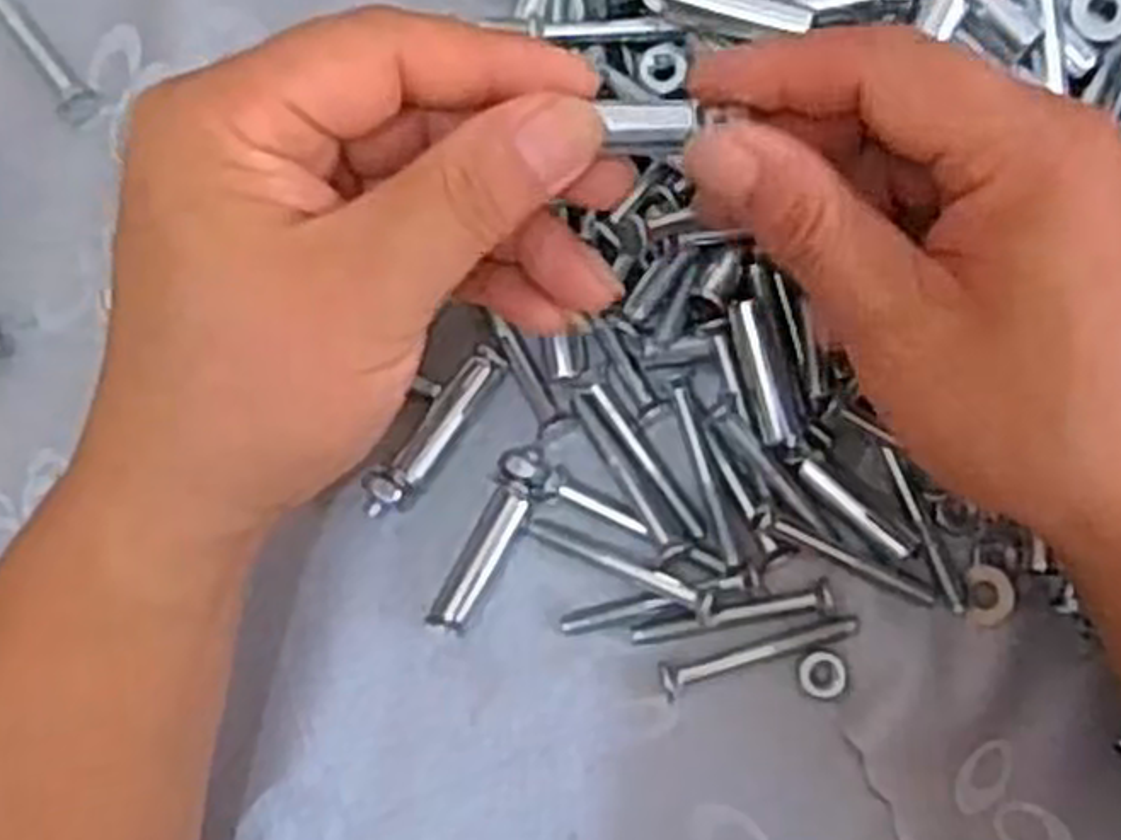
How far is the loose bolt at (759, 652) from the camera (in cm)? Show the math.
Endpoints: (661, 682), (858, 627)
Actual size ~ 5.6 cm
Size in the image = sqrt((858 - 661)**2 + (682 - 627)**2) = 205 px
Focal length ~ 1280 px
Distance from the camera = focal length * actual size / size in the image = 1280 * 5.6 / 205 = 35.0 cm
